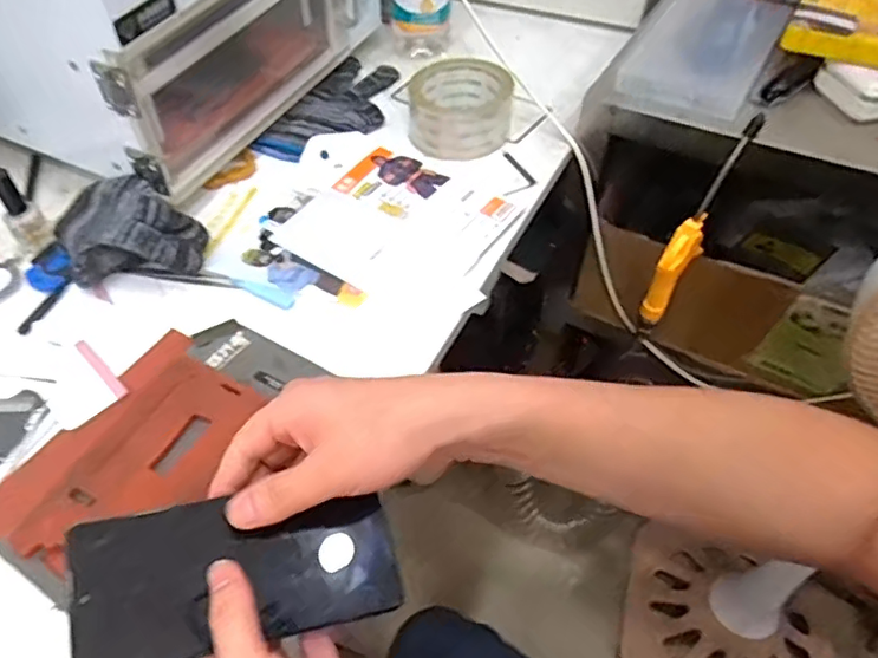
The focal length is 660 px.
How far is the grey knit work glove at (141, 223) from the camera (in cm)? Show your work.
Edges: (54, 234), (208, 234)
Real size ~ 13.1 cm
Size in pixels = 208 - 54 = 154 px
Distance = focal length * real size / size in pixels = 660 * 13.1 / 154 = 56.1 cm
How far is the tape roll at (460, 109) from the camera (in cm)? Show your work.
Edges: (409, 109), (512, 109)
Real size ~ 10.1 cm
Size in pixels = 512 - 409 = 103 px
Distance = focal length * real size / size in pixels = 660 * 10.1 / 103 = 64.7 cm
